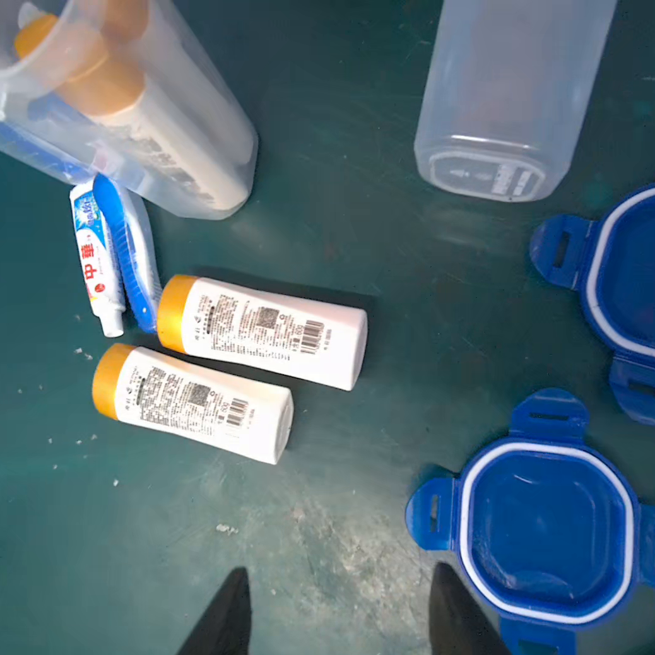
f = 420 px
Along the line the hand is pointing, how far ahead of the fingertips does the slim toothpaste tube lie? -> 19.2 centimeters
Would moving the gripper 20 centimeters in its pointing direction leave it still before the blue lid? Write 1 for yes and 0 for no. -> 0
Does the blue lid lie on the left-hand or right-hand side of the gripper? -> right
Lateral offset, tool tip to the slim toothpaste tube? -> left 14.6 centimeters
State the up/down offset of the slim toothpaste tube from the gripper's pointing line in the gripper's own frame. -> up 1.9 centimeters
